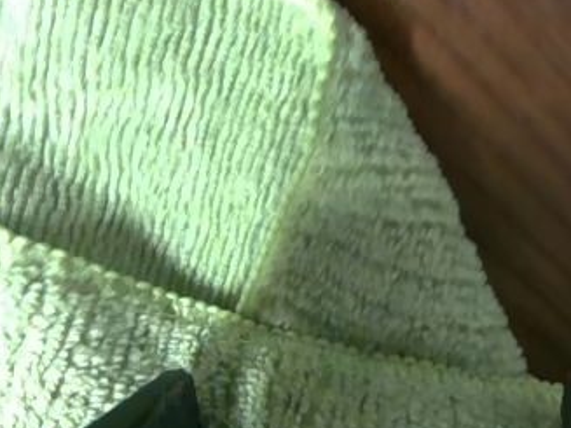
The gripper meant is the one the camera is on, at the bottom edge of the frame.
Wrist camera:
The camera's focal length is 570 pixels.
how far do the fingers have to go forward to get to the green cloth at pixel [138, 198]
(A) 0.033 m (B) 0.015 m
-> B
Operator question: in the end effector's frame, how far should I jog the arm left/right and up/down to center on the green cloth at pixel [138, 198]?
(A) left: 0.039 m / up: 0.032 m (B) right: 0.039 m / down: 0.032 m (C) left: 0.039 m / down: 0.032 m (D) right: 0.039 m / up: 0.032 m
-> A
